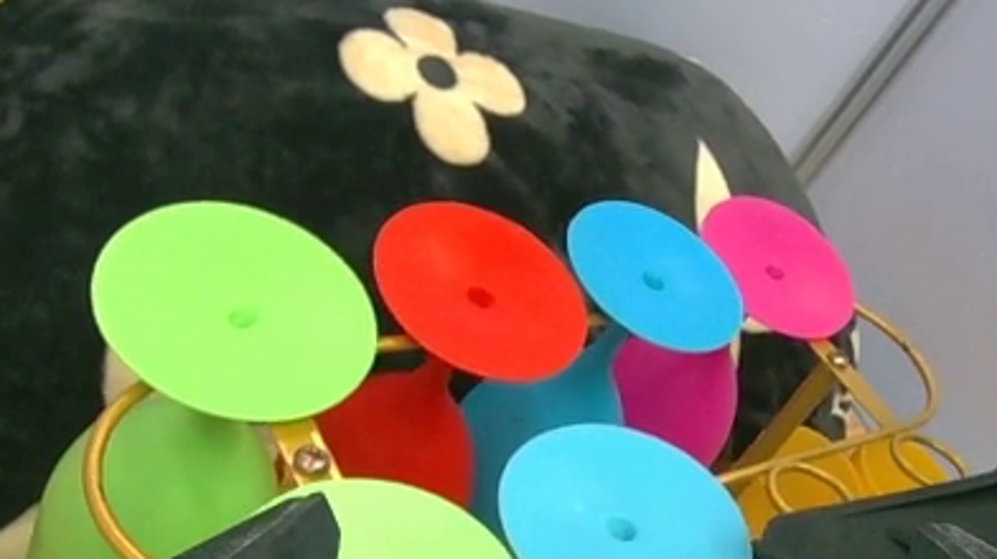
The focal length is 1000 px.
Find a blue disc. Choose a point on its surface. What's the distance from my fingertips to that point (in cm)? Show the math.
Where the fingertips would meet: at (618, 536), depth ≈ 14.9 cm
Blue disc: at (654, 278), depth ≈ 37.7 cm
Forward = object depth - fingertip depth = 37.7 - 14.9 = 22.8 cm
Right of the fingertips ≈ 1.3 cm
Down from the fingertips ≈ -6.9 cm
Straight-line distance = sqrt(forward^2 + right^2 + down^2) = sqrt(22.8^2 + 1.3^2 + (-6.9)^2) = 23.9 cm
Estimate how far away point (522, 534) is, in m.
0.265
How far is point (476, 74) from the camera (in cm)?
56.8
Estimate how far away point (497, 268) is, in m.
0.335
